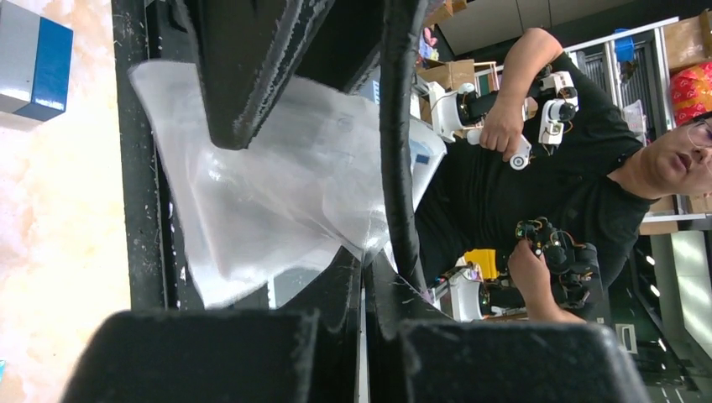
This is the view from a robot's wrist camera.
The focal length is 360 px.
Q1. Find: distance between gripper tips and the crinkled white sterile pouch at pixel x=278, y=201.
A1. 43 mm.

